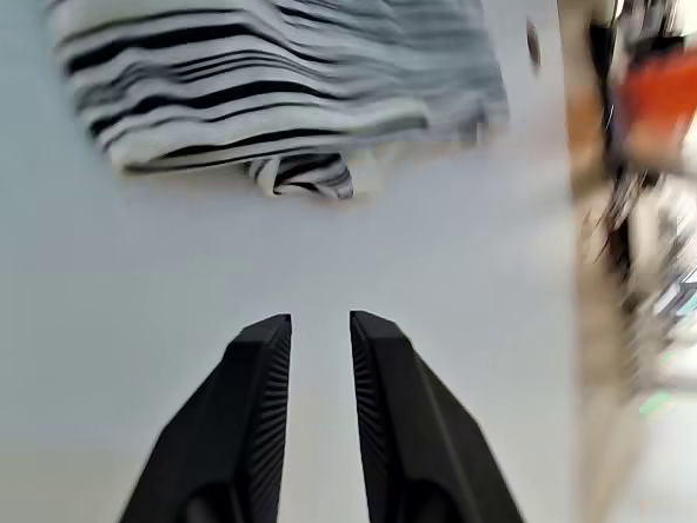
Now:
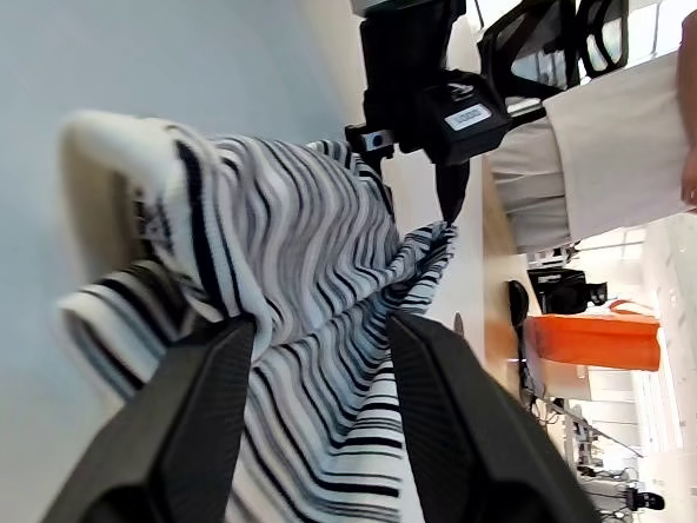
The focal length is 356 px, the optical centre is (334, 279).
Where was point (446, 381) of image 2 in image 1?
on the gripper
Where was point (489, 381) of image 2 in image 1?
on the gripper
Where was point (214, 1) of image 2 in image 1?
out of view
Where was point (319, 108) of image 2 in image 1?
out of view
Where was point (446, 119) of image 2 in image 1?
out of view
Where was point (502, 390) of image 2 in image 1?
on the gripper
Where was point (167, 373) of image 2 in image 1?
on the gripper
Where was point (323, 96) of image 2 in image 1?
out of view
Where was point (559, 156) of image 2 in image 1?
out of view
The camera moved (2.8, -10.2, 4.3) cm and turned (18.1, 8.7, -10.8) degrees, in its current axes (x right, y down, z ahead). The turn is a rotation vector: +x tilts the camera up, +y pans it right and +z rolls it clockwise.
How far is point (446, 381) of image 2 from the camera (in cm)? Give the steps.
Match in image 1: it moves with the camera, so can't triangulate
Estimated depth ~ 6.6 cm
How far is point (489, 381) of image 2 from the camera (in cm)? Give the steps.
Match in image 1: it moves with the camera, so can't triangulate
Estimated depth ~ 6.7 cm
